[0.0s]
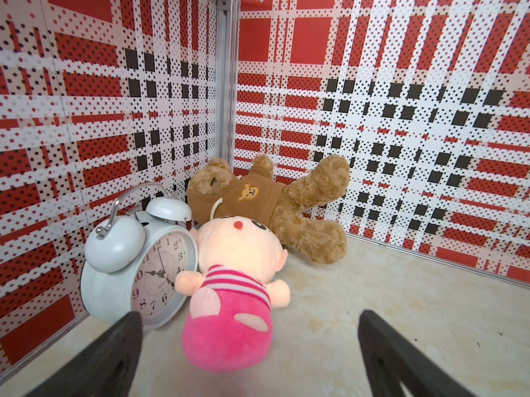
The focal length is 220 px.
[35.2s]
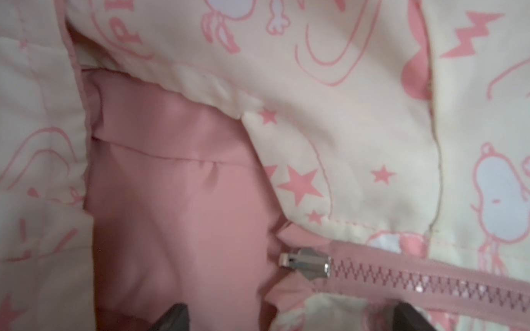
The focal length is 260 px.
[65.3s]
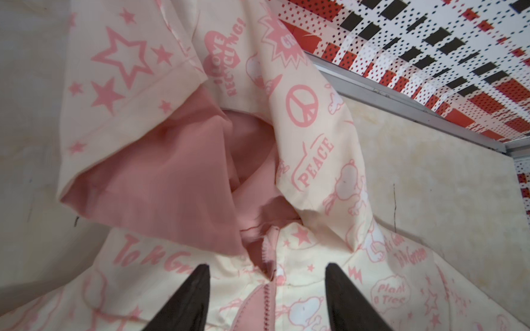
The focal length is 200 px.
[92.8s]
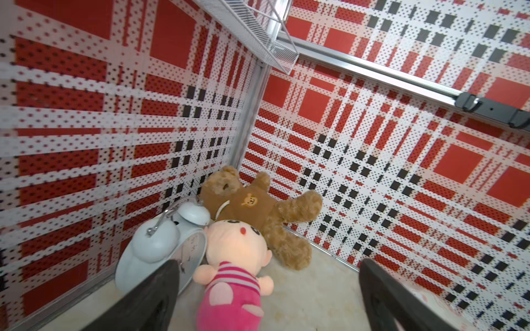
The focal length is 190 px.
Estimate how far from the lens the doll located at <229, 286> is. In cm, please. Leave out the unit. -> 25.3
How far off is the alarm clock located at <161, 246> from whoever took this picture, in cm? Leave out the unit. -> 21.5
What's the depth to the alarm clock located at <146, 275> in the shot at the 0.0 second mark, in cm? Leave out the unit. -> 21.8
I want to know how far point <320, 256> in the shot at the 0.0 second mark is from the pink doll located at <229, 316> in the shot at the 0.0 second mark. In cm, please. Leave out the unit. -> 16.5
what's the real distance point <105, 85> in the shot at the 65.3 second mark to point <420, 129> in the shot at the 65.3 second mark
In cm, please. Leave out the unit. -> 38.4
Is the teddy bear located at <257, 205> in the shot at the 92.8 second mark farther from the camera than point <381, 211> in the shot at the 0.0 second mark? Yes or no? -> No
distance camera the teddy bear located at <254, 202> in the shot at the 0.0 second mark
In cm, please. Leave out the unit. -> 39.2
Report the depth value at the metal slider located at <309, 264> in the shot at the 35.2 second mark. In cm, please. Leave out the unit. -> 9.5
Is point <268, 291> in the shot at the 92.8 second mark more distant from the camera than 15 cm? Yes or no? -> Yes
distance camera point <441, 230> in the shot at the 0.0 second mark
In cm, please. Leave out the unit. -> 49.4
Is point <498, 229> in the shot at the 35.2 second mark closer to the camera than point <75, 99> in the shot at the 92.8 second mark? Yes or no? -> Yes
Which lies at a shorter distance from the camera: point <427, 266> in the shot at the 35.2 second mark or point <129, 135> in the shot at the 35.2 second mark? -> point <427, 266> in the shot at the 35.2 second mark
